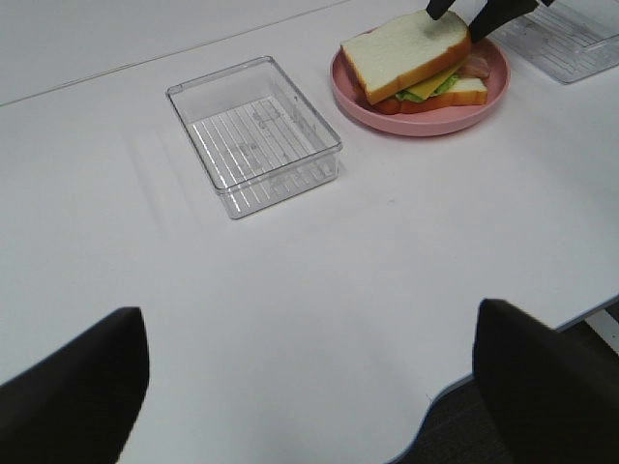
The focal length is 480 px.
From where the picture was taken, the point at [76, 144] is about 57.0 centimeters away.
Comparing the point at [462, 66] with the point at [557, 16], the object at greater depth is the point at [557, 16].
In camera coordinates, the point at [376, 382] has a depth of 35.8 centimeters.
